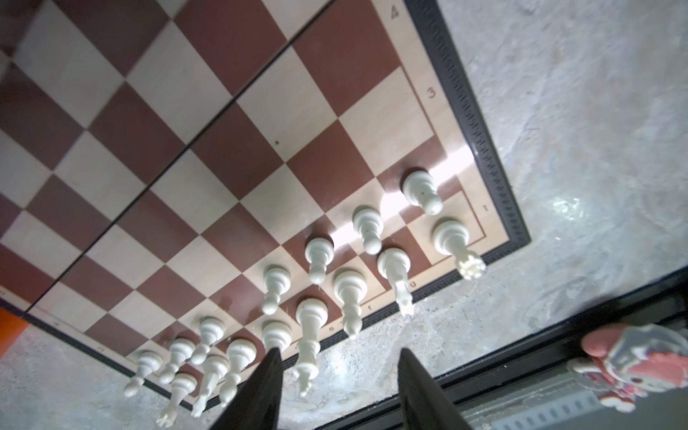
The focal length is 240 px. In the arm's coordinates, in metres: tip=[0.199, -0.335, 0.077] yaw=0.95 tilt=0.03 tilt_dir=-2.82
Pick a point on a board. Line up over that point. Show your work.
Board: at (223, 111)
Where the gripper would land: (338, 275)
Offset right in the image ≈ -0.050 m
Offset up in the image ≈ 0.081 m
Image right, in the arm's axes = (cos(yaw), sin(yaw)) = (cos(0.95), sin(0.95)) = (0.582, 0.813)
Image up, in the arm's axes = (-sin(yaw), cos(yaw)) = (-0.813, 0.582)
Move = offset right × image right + offset up × image up = -0.050 × (0.582, 0.813) + 0.081 × (-0.813, 0.582) = (-0.095, 0.006) m
New position = tip + move = (0.199, -0.335) + (-0.095, 0.006) = (0.104, -0.329) m
Length of the move = √((-0.095)² + 0.006²) = 0.095 m
Lined up already (within 0.02 m)? 0.095 ≥ 0.02, so no
